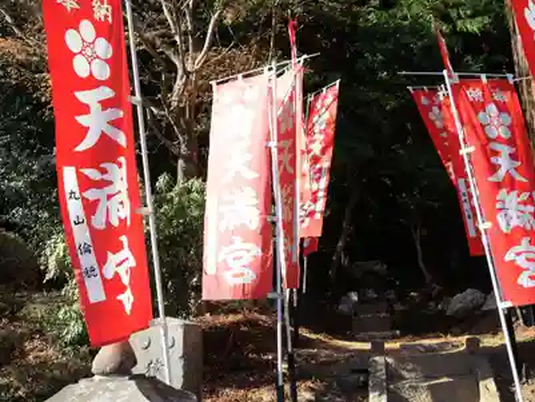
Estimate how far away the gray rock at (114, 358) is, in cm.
410.2
